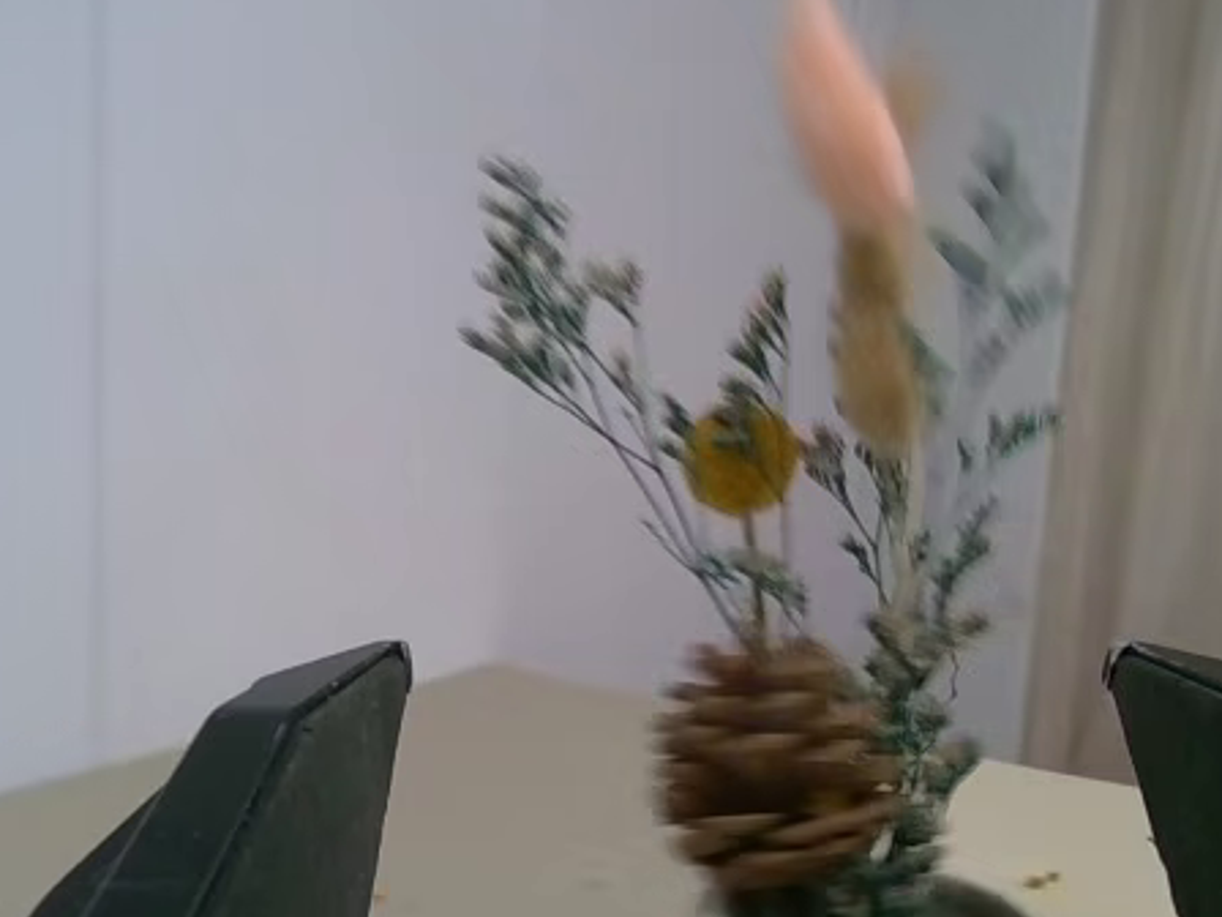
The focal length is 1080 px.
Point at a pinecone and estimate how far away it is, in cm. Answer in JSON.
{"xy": [776, 779], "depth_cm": 15.9}
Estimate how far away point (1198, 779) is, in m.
0.09
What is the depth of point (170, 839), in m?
0.07
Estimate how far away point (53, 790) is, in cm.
57.0
